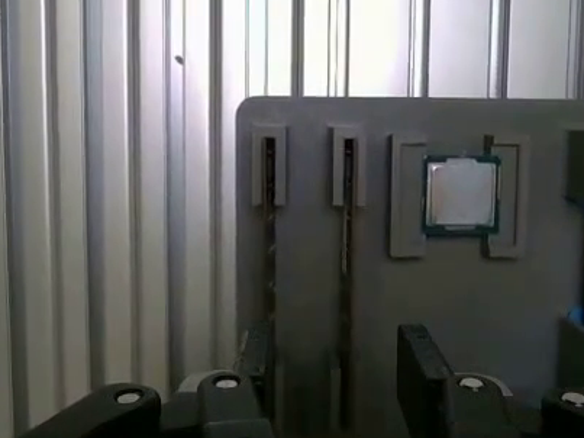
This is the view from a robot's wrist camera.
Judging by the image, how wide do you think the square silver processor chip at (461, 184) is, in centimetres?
3.3

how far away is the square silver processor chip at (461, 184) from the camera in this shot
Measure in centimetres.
26.4

